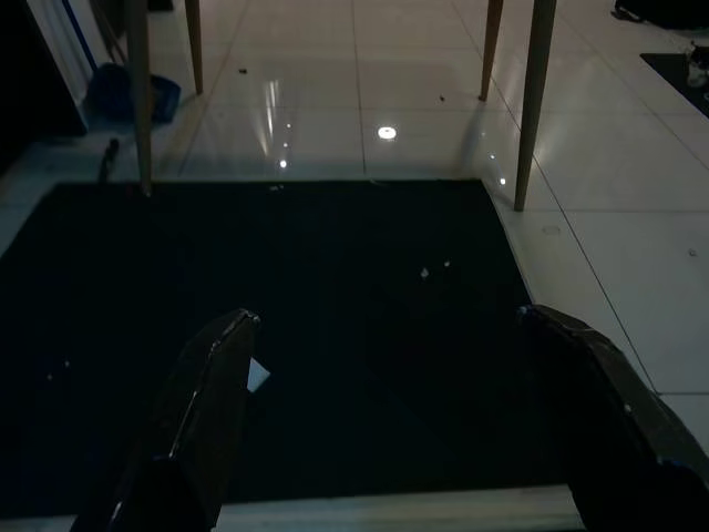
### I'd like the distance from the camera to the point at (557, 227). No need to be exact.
That's 1204 mm.

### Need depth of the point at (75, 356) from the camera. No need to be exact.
About 907 mm.

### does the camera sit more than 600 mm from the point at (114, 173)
yes

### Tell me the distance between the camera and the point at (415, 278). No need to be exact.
About 1064 mm.

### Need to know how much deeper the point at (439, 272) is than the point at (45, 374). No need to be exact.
Looks like 200 mm.

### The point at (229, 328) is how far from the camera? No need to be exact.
I'd say 92 mm.

